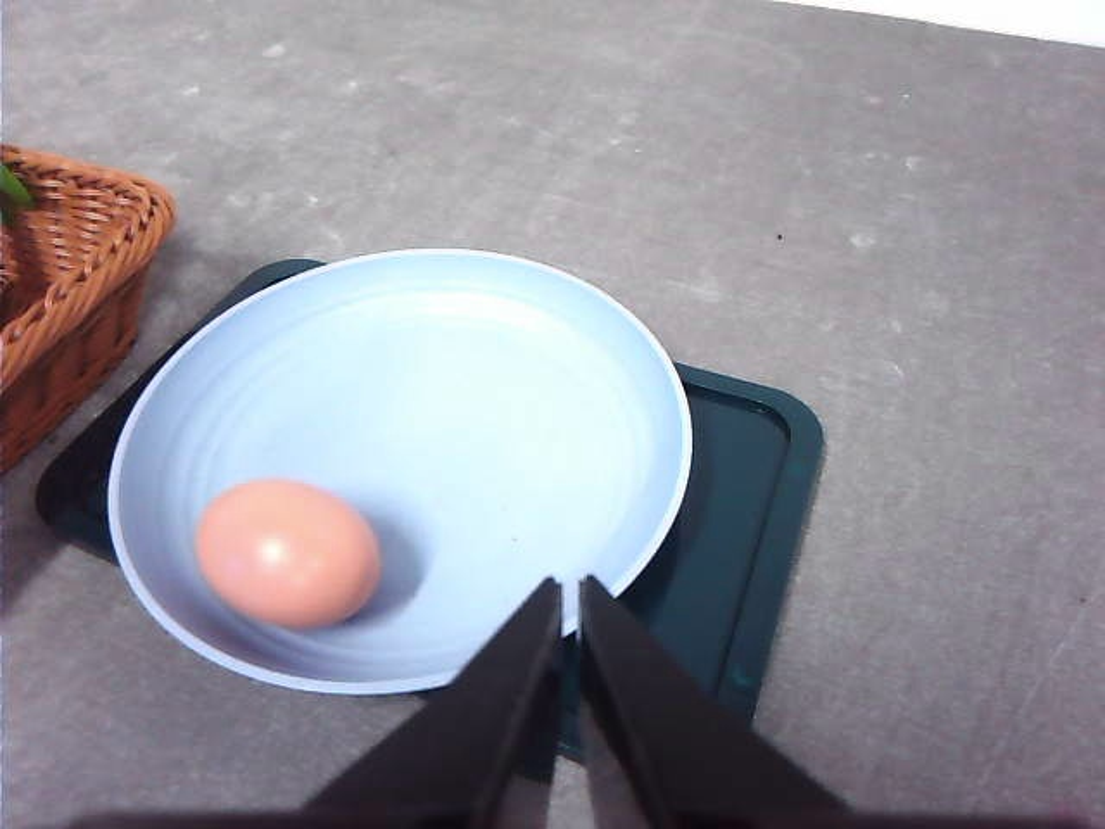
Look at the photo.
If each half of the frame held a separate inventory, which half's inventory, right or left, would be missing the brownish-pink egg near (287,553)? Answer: Right
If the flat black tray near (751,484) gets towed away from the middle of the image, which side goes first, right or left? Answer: Right
